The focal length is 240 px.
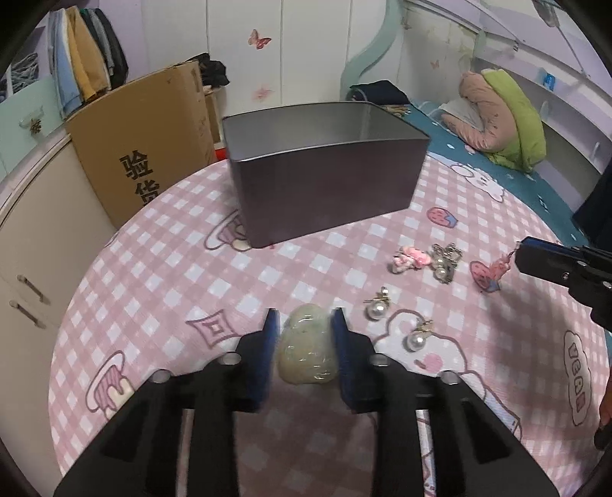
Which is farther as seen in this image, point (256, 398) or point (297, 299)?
point (297, 299)

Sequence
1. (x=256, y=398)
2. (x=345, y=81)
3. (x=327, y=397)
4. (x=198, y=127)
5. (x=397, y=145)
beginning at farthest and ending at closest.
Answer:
(x=345, y=81), (x=198, y=127), (x=397, y=145), (x=327, y=397), (x=256, y=398)

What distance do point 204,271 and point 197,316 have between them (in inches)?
1.34

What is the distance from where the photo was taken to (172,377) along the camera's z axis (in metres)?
0.063

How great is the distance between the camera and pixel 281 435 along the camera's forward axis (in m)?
0.091

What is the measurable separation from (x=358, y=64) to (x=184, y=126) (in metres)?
1.167

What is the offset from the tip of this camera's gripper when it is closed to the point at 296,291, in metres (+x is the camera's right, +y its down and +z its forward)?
(-0.007, -0.013, 0.013)

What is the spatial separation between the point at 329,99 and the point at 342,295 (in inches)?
60.32

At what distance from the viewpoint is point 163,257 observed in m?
0.160

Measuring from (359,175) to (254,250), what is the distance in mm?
88

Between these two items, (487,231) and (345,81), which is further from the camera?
(345,81)

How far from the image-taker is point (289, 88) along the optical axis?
1.160 m

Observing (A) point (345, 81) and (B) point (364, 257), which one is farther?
(A) point (345, 81)

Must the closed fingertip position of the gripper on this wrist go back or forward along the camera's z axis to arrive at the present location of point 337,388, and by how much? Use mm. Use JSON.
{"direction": "back", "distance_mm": 24}

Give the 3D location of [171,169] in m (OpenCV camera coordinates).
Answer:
(-0.452, -0.289, 0.657)

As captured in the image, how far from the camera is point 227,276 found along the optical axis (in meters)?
0.150

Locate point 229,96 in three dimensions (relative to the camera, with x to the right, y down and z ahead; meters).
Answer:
(-0.457, -0.929, 1.097)

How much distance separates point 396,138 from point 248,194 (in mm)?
101

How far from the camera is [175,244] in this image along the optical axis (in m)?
0.168

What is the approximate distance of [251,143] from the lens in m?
0.193

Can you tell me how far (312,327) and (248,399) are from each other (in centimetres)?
6.3

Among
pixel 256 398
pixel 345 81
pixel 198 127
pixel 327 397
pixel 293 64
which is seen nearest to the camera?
pixel 256 398

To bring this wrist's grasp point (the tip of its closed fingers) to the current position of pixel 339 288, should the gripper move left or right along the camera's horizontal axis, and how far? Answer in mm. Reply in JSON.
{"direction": "right", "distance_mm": 20}

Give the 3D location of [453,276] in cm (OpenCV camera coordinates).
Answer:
(10.6, 1.5, 14.9)

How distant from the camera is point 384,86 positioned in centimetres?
108.5

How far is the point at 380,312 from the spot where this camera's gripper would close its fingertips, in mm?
43

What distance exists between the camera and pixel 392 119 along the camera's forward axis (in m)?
0.175
